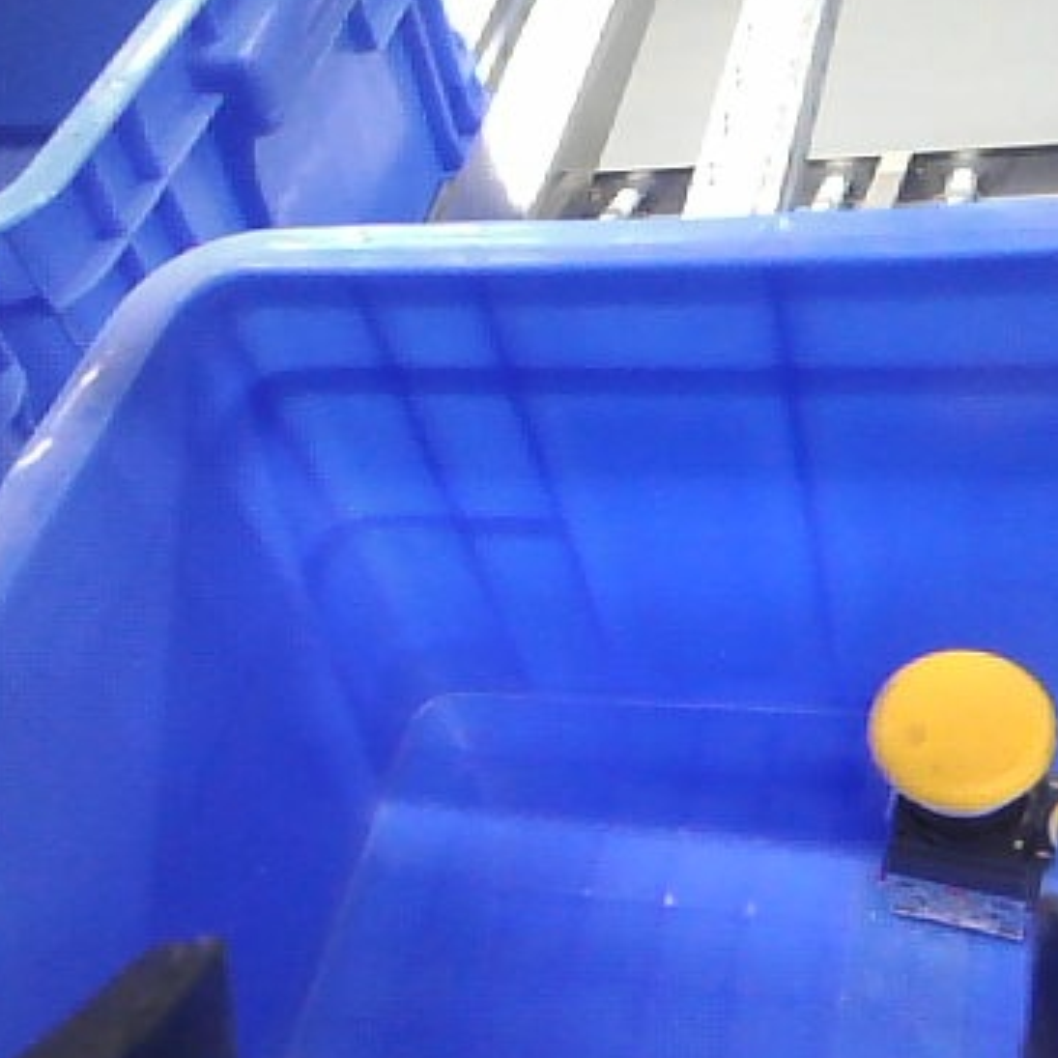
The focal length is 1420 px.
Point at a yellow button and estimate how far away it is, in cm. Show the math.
Position in the image: (960, 729)
Edge pixels: (871, 733), (1056, 733)
Size in the image = 1056 − 871 = 185 px
Actual size ≈ 3.7 cm
Distance = focal length × actual size ÷ size in the image = 1420 × 3.7 ÷ 185 = 28.4 cm
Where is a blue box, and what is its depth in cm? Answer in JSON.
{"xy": [439, 601], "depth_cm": 38.6}
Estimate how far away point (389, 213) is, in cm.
53.4
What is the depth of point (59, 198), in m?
0.35
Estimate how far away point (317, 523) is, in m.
0.36
